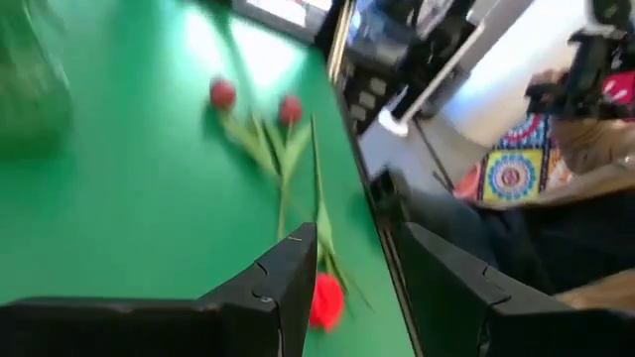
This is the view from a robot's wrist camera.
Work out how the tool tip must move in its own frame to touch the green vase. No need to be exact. left: 22 cm, then up: 4 cm, then forward: 14 cm
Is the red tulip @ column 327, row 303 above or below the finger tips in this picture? below
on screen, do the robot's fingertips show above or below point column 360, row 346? above
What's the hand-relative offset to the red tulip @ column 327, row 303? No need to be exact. left: 0 cm, then down: 14 cm, then forward: 13 cm
